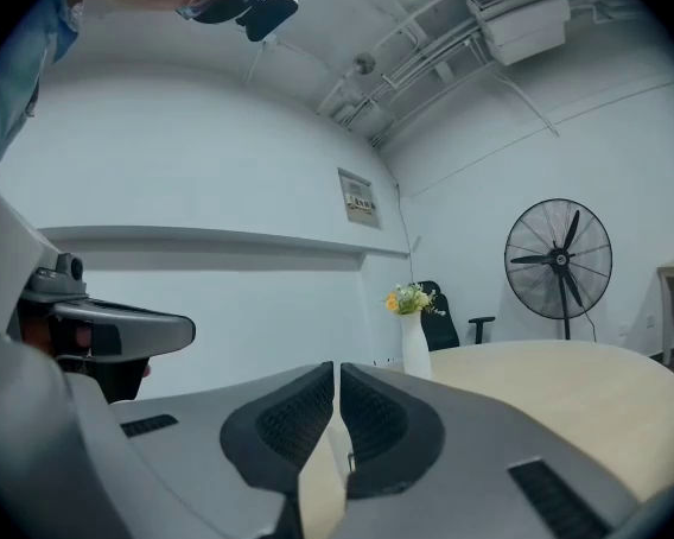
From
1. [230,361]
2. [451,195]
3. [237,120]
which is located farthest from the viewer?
[451,195]

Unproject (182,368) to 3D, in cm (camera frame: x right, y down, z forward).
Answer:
(-75.8, 48.1, 64.4)

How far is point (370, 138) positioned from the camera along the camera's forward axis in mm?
2126

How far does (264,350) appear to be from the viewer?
0.93 m

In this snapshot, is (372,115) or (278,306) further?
(372,115)

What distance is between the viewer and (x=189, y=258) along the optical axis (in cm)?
80.3

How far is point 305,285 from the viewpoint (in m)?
1.21

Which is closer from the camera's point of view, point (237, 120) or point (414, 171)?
point (237, 120)

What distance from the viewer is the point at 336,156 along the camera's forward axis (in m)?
1.57

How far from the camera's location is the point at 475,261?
1.48 meters

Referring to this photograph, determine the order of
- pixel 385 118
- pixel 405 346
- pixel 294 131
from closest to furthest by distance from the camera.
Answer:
pixel 405 346
pixel 294 131
pixel 385 118

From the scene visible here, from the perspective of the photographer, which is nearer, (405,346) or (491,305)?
(405,346)

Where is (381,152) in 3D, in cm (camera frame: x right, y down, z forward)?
(63.1, -167.0, 226.3)

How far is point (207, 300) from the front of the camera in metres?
0.81

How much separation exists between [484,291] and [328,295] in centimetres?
146.3

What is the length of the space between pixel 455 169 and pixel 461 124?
0.57 metres

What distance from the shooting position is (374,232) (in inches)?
62.41

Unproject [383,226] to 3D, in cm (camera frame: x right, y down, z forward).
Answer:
(46.4, -43.0, 172.0)

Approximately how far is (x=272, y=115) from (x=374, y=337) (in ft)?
6.83

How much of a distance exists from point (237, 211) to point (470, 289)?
6.584ft

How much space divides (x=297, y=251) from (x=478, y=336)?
68.16 inches

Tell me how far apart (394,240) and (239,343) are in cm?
159.9

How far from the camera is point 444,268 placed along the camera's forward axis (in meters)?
1.72
